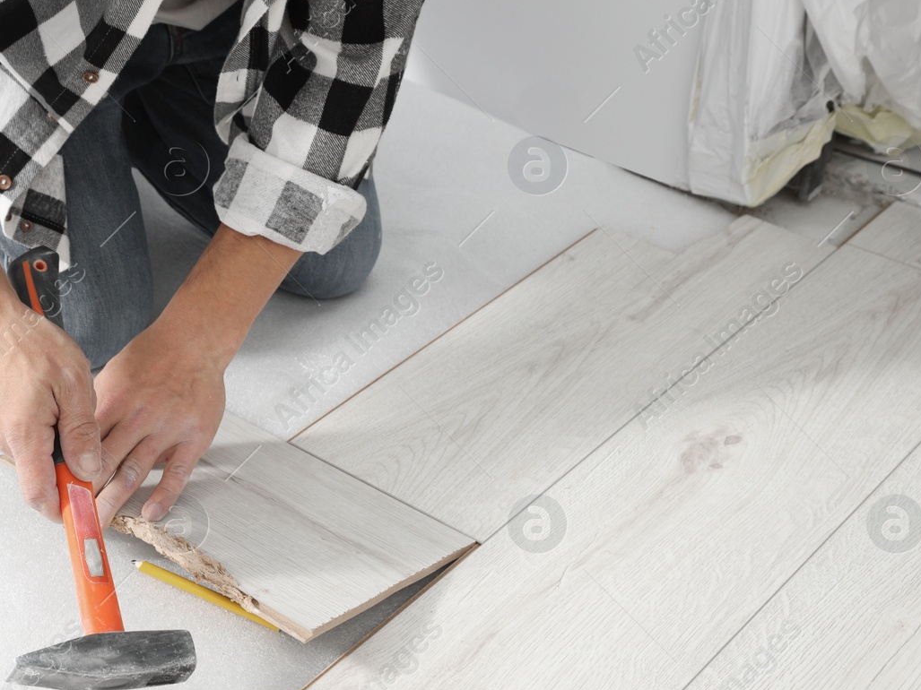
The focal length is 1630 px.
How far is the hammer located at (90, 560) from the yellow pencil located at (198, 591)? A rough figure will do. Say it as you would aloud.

Sixteen centimetres.

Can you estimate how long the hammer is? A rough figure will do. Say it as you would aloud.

Thirty centimetres.

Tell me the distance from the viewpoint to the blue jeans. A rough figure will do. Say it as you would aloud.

One hundred fifty-seven centimetres.

